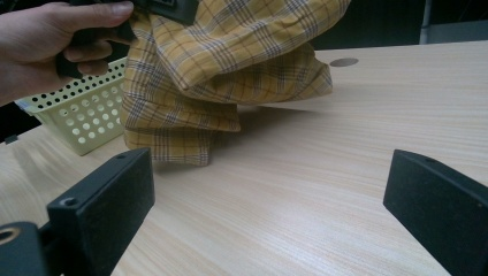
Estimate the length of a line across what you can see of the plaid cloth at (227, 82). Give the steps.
Real span ≈ 22.5 cm
Opposite edges: (124, 82), (330, 82)
Apparent span = 330 - 124 = 206 px
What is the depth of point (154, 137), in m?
0.261
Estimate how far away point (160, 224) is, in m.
0.218
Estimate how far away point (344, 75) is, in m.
0.403
